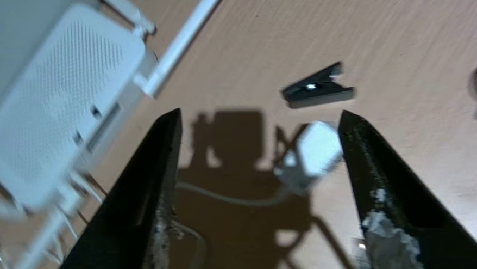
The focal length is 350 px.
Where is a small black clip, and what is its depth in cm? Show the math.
Pixel: (314, 91)
Opposite edges: (310, 75), (324, 103)
Apparent span = √((324 − 310)² + (103 − 75)²) = 31 px
Real span ≈ 2.8 cm
Depth = focal length × real span ÷ apparent span = 350 × 2.8 ÷ 31 = 31.6 cm
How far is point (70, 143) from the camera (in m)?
0.377
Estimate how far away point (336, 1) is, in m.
0.348
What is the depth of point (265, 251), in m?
0.315
